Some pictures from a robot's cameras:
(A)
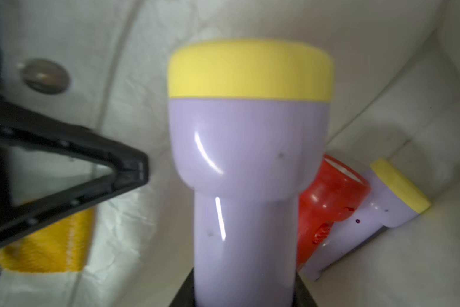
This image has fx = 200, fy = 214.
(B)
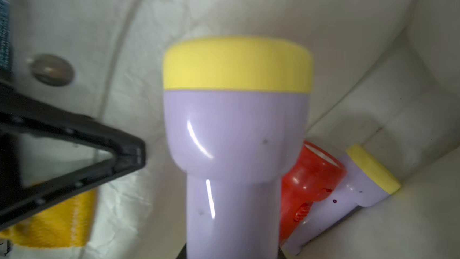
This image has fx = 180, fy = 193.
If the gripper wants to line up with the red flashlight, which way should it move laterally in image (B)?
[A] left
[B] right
B
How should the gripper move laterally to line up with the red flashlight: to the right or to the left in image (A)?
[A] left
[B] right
B
